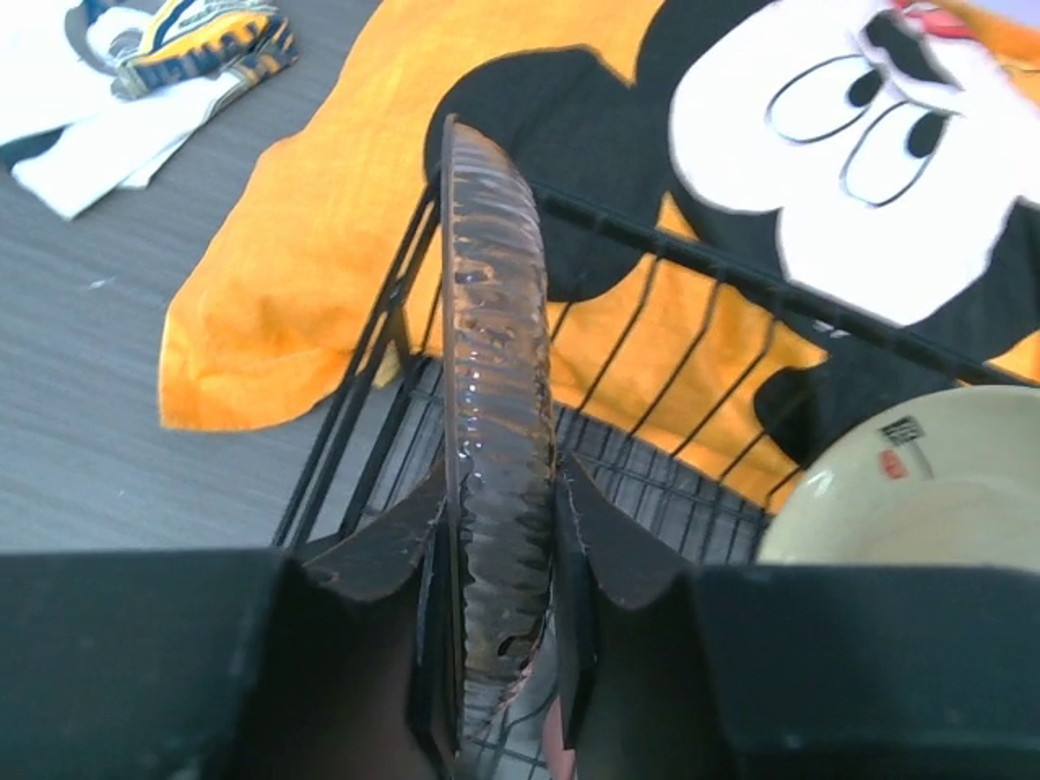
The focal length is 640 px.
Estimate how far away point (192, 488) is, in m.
0.417
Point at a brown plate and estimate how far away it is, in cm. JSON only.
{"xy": [489, 325], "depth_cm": 11.8}
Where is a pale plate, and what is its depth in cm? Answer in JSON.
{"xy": [912, 488], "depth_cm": 22.3}
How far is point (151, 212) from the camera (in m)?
0.451
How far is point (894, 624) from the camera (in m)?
0.032
